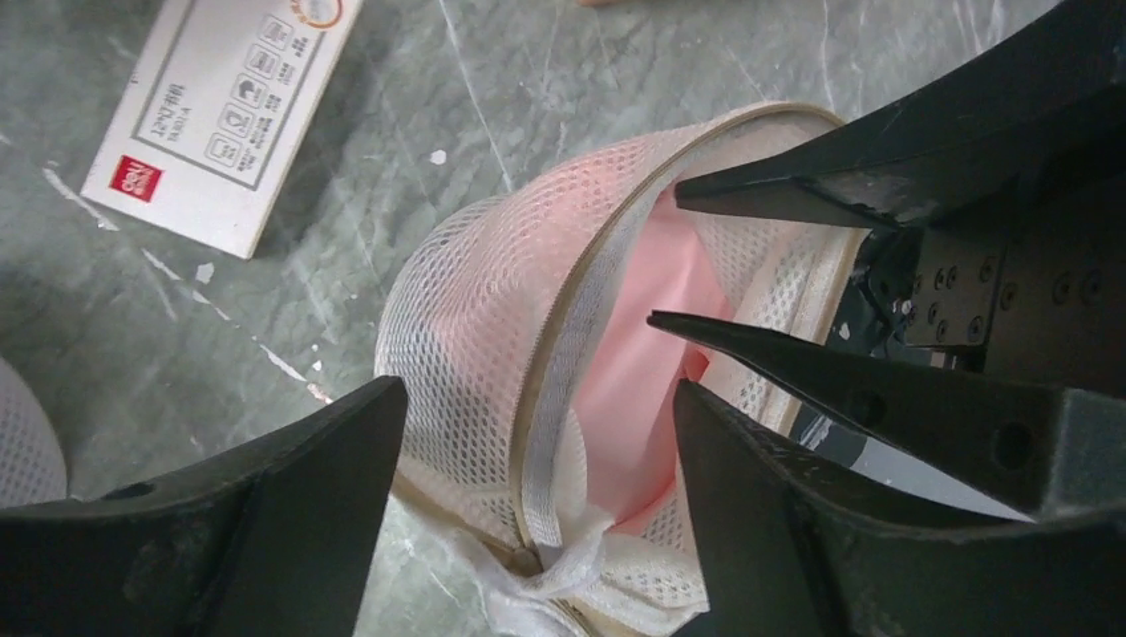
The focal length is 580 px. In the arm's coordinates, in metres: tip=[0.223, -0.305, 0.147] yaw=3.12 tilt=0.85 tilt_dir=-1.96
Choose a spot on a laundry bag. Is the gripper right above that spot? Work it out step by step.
Laundry bag: pixel (537, 478)
Where the gripper would land: (436, 326)
Offset right in the image ~ -0.006 m, after correcting for the viewing angle (in raw pixels, the point is right of the landing spot)
Offset up in the image ~ -0.018 m
Image right, in the arm's axes = (cos(yaw), sin(yaw)) = (cos(3.12), sin(3.12)) = (-1.000, 0.022)
Image up, in the arm's axes = (-sin(yaw), cos(yaw)) = (-0.022, -1.000)
Move = offset right * image right + offset up * image up = -0.006 * (-1.000, 0.022) + (-0.018) * (-0.022, -1.000) = (0.006, 0.018) m
New position = tip + move = (0.223, -0.305) + (0.006, 0.018) = (0.229, -0.287) m
Distance to move = sqrt(0.006**2 + 0.018**2) = 0.019 m
Lined up (within 0.02 m)? 0.019 < 0.02, so yes
